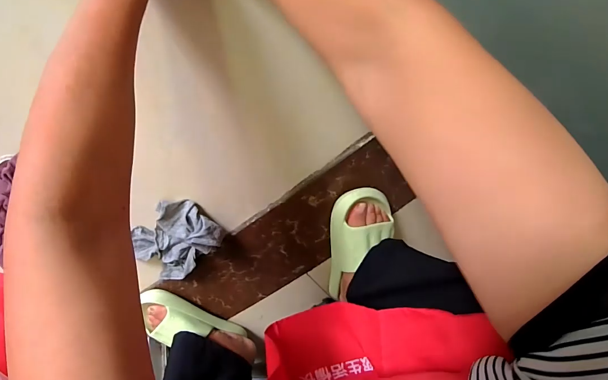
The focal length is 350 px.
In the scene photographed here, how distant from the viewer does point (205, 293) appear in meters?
0.599

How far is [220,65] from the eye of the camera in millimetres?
411

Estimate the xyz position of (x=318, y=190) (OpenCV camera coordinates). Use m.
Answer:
(0.022, 0.001, 0.546)

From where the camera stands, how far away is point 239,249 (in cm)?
56.9

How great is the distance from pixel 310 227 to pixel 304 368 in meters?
0.233

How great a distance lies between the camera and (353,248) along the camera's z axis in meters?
0.551

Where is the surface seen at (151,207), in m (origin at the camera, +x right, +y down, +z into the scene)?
(-0.232, 0.029, 0.492)

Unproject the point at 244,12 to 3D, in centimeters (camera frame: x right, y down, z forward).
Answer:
(-7.2, -21.7, 38.1)

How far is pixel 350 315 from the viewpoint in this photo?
1.431 feet

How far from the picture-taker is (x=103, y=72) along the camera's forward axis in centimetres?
18.0

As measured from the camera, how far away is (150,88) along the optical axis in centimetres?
40.6

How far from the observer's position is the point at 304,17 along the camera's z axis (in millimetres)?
207

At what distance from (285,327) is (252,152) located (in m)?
0.262

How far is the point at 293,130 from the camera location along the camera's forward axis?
481mm
